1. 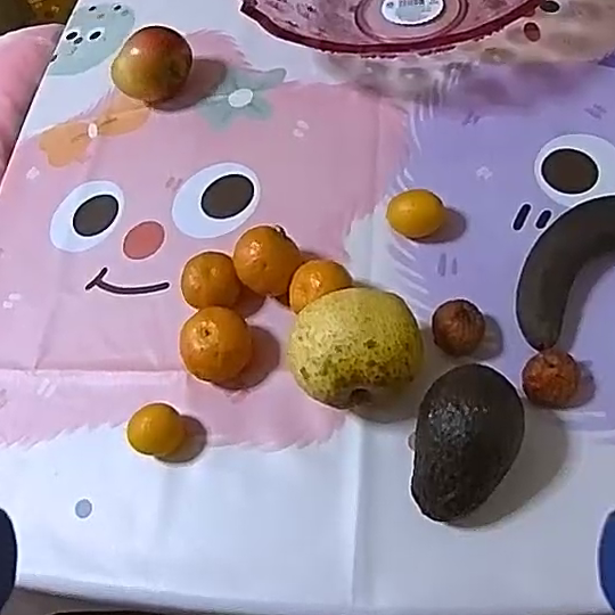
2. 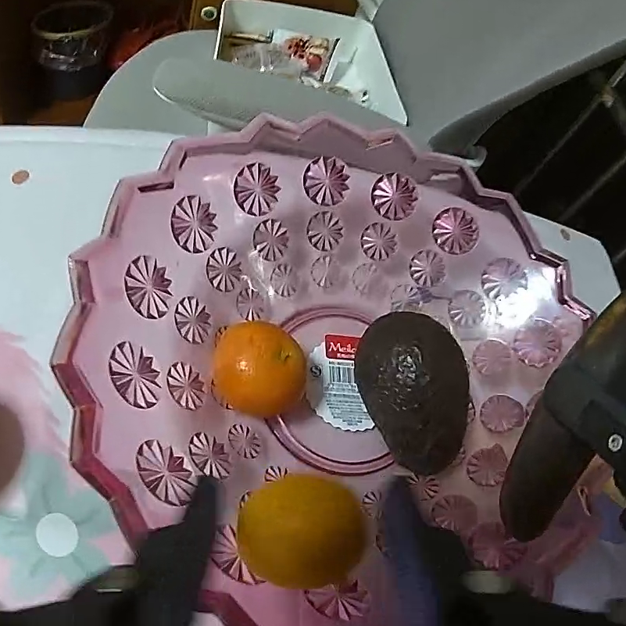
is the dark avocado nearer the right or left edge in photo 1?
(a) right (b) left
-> a
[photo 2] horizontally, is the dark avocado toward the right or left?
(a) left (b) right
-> b
